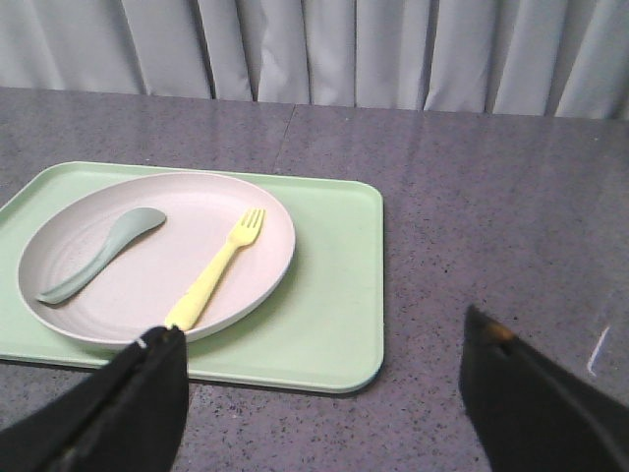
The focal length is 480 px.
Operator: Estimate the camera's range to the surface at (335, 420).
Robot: 12.5 in
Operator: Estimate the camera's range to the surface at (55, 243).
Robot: 17.0 in
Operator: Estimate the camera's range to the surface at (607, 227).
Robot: 19.3 in
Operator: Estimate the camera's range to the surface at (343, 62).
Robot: 27.7 in
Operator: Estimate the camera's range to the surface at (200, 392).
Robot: 13.2 in
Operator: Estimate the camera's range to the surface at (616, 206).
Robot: 20.6 in
